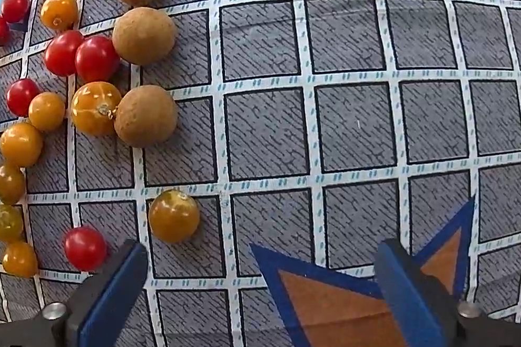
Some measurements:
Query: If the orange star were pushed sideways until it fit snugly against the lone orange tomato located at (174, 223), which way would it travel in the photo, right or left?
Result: Left
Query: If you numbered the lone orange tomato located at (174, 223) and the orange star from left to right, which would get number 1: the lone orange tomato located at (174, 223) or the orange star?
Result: The lone orange tomato
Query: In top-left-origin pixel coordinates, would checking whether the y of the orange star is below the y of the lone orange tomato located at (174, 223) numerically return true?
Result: No
